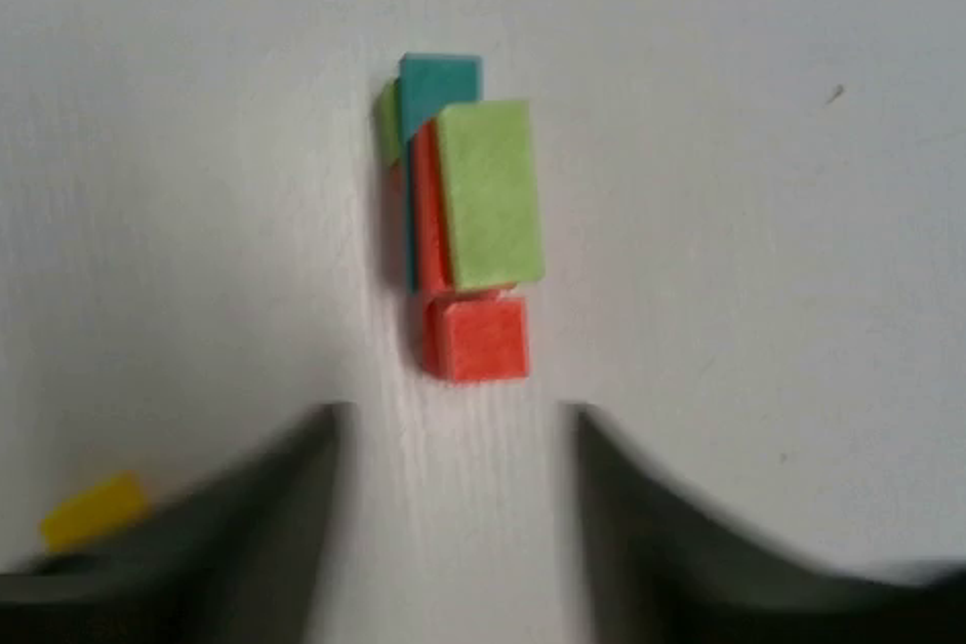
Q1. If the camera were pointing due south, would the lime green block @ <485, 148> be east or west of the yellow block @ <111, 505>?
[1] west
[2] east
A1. 1

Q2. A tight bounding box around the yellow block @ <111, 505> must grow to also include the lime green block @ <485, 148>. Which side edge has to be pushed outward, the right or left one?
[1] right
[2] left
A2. 1

